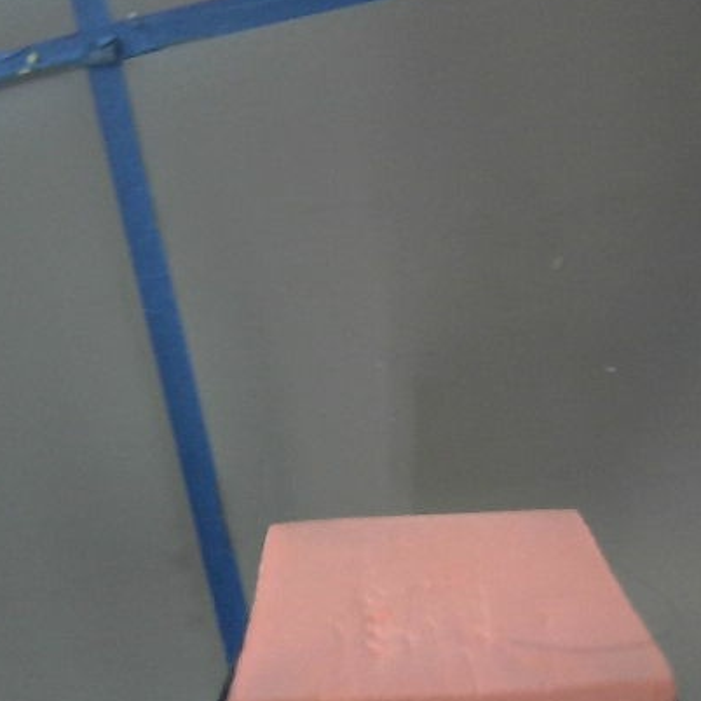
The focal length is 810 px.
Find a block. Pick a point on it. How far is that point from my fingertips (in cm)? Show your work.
Where the fingertips would meet: pixel (431, 672), depth ~ 16.0 cm
Block: pixel (431, 656), depth ~ 11.9 cm
Ahead = object depth - fingertip depth = 11.9 - 16.0 = -4.1 cm
Right of the fingertips ~ -0.3 cm
Down from the fingertips ~ -1.7 cm
Total distance = sqrt(ahead**2 + right**2 + down**2) = sqrt((-4.1)**2 + (-0.3)**2 + (-1.7)**2) = 4.4 cm
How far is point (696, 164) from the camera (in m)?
0.218
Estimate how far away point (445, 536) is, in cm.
15.5
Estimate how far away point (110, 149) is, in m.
0.227
